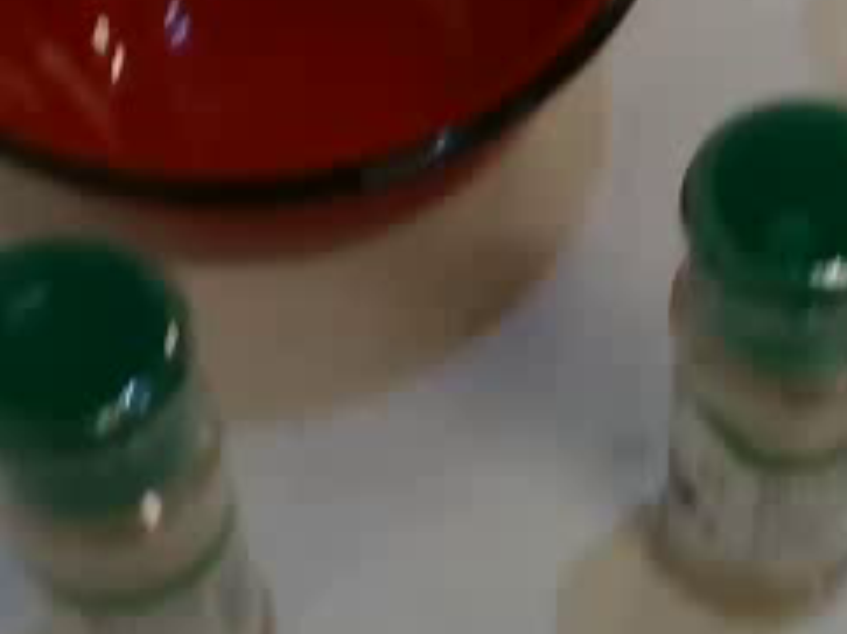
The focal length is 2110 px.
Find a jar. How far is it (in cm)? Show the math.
Pixel: (64, 338)
Edges: (1, 513), (219, 447)
Size in the image = sqrt((219 - 1)**2 + (513 - 447)**2) = 228 px
Physical size ~ 3.3 cm
Distance = focal length * physical size / size in the image = 2110 * 3.3 / 228 = 30.5 cm
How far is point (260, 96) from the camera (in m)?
0.45
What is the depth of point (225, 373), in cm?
41.9
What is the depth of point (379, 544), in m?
0.40
